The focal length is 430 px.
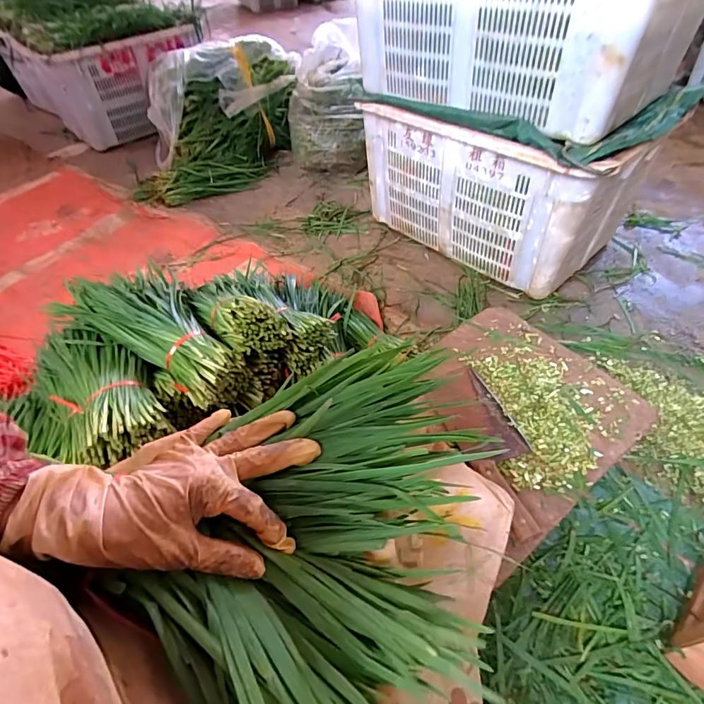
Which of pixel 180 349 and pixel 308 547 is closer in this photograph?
pixel 308 547

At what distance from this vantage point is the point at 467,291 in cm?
111.5

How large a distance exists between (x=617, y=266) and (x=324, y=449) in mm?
1158

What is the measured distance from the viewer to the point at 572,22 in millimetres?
716

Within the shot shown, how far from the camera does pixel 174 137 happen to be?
1551 millimetres

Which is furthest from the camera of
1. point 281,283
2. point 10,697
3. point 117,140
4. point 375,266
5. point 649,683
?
point 117,140

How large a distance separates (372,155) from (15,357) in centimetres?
102.0

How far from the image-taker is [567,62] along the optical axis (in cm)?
76.6

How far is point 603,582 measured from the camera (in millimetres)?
658

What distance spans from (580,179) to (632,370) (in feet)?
1.390

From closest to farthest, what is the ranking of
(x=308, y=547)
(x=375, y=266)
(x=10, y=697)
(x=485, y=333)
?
1. (x=10, y=697)
2. (x=308, y=547)
3. (x=485, y=333)
4. (x=375, y=266)

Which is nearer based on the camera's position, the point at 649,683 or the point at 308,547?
the point at 308,547

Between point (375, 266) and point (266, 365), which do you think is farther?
point (375, 266)

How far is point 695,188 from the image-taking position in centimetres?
149.7

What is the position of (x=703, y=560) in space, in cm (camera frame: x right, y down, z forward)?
(55.3, 32.9, 67.8)

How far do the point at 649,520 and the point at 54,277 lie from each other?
61.23 inches

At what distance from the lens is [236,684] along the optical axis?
0.805 feet

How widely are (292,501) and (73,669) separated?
16.0 centimetres

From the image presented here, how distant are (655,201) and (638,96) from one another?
0.739 m

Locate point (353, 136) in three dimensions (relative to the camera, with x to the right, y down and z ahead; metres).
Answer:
(0.004, -0.729, 1.460)

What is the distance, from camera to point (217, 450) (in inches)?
12.84

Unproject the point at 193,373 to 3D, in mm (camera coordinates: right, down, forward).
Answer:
(-232, 31, 629)

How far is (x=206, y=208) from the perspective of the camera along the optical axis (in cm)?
150.7
